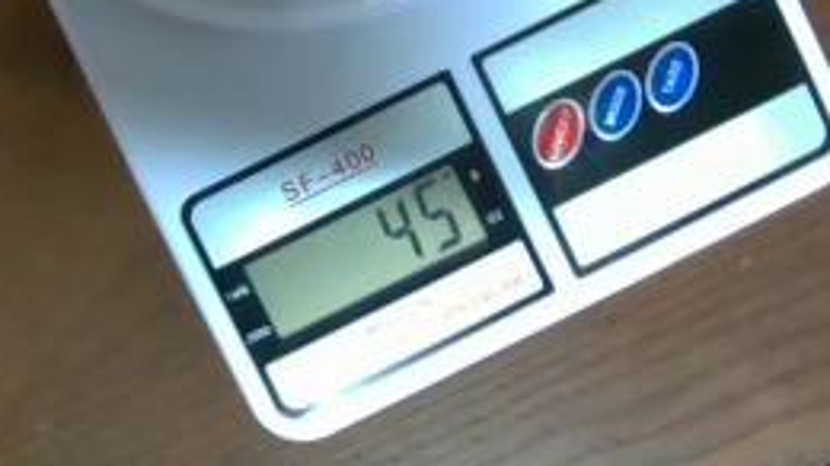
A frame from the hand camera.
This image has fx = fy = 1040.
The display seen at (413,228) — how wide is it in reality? about 19 millimeters
